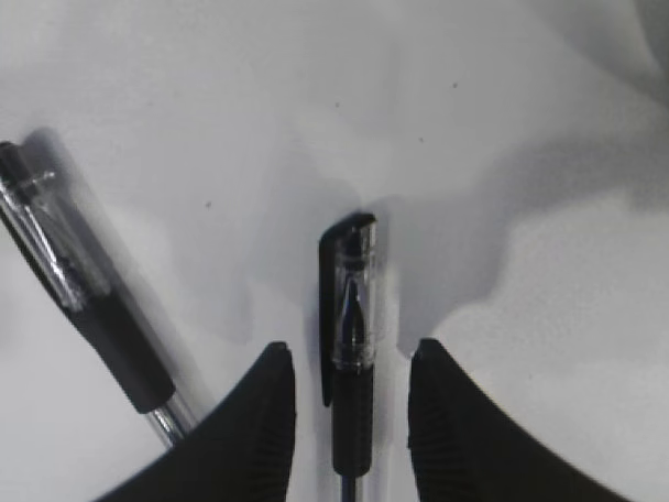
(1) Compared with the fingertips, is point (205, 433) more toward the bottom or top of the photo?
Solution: Bottom.
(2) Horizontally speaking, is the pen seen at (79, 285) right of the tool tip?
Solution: No.
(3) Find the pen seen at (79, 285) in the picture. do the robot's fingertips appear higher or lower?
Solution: Lower.
